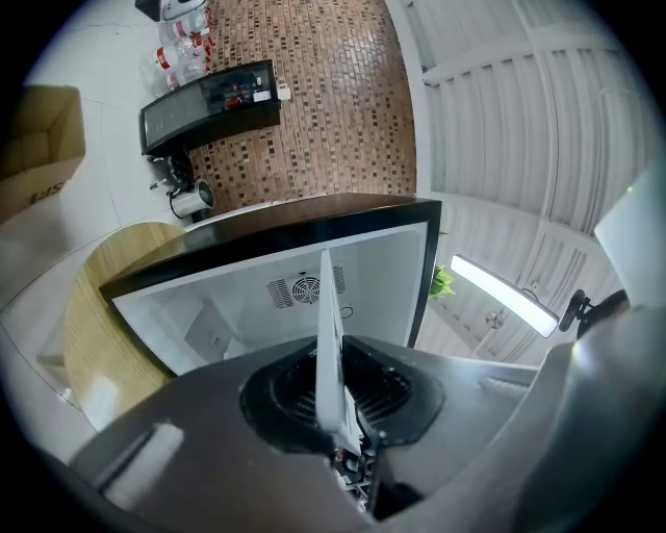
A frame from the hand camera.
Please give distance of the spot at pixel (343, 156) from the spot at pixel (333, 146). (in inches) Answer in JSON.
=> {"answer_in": 4.6}
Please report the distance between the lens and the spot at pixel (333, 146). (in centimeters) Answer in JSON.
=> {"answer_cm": 105.7}
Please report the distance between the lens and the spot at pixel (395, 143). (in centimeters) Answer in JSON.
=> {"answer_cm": 115.3}
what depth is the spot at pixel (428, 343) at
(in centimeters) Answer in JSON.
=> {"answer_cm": 238.1}
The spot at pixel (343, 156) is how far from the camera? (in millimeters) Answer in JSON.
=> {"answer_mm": 1118}
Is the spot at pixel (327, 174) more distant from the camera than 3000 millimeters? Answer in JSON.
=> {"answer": false}
